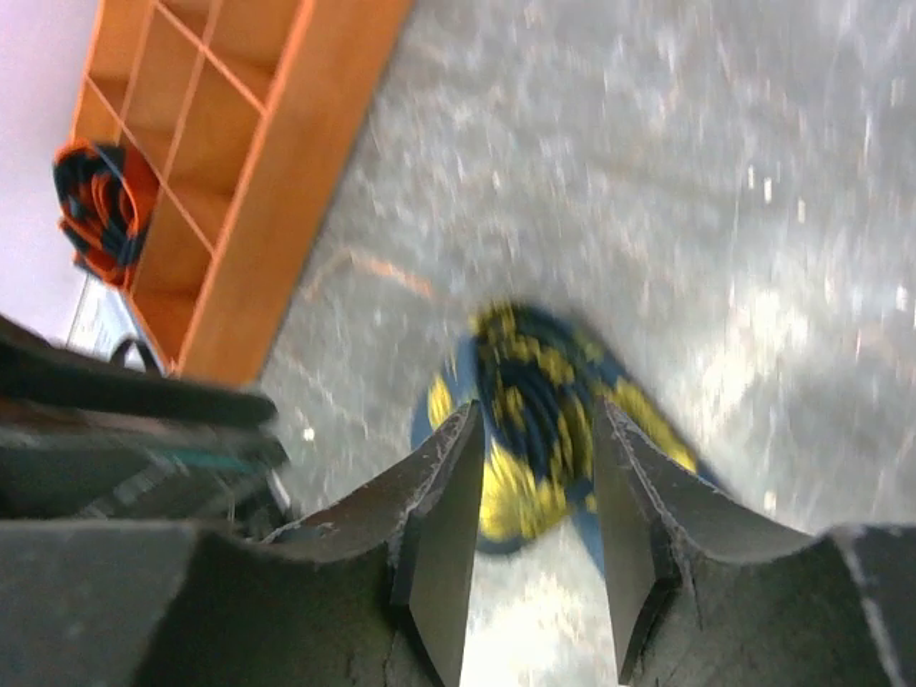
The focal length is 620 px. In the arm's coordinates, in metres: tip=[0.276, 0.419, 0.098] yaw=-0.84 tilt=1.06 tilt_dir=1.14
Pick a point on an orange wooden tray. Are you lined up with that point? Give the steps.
Orange wooden tray: at (223, 143)
Where the gripper would land if it went straight down: (686, 400)
Offset right in the picture ≈ -0.291 m
Offset up in the picture ≈ 0.152 m
Picture right, in the arm's axes = (cos(yaw), sin(yaw)) = (cos(-0.84), sin(-0.84)) = (0.667, -0.745)
Picture up, in the arm's axes = (-sin(yaw), cos(yaw)) = (0.745, 0.667)
Move = offset right · picture right + offset up · picture up = -0.291 · (0.667, -0.745) + 0.152 · (0.745, 0.667) = (-0.081, 0.318) m
Goal = tip + move = (0.276, 0.419) + (-0.081, 0.318) = (0.195, 0.737) m
Distance to move = √((-0.081)² + 0.318²) = 0.328 m
Lined up (within 0.02 m)? 0.328 ≥ 0.02, so no
